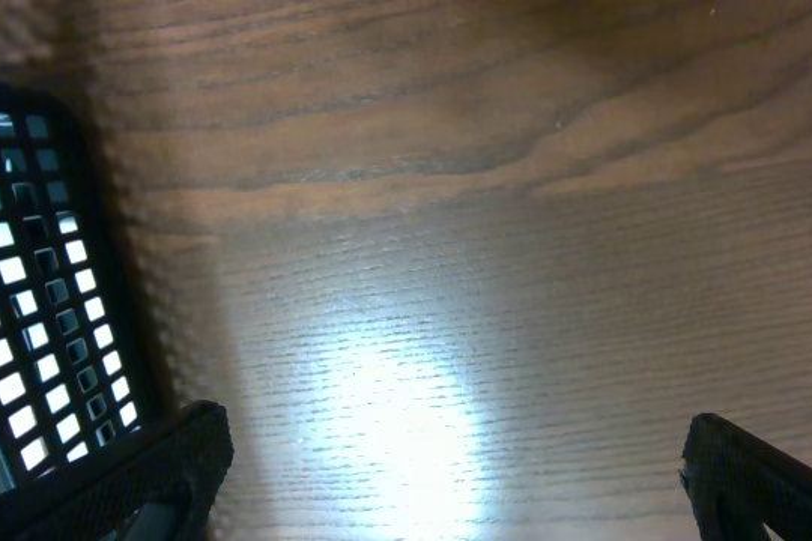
How far ahead of the fingertips is the black basket at (68, 395), measured along the gripper's pointing direction?
[A] 4.0 cm
[B] 12.8 cm
[C] 7.1 cm
[C] 7.1 cm
Looking at the image, is the black basket at (68, 395) situated on the gripper's left or right?
[A] left
[B] right
[A] left
